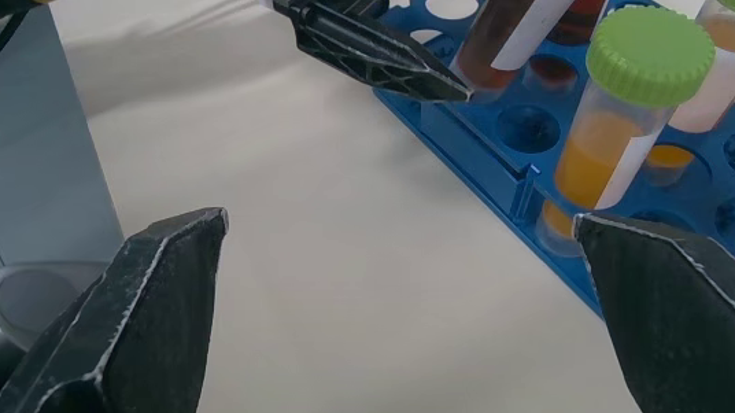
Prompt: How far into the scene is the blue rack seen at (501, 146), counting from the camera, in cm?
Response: 23.3 centimetres.

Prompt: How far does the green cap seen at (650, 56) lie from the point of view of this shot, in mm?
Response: 155 millimetres.

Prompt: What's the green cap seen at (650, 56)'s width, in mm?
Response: 32 millimetres.

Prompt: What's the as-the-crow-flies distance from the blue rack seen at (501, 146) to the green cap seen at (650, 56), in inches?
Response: 3.3 inches.

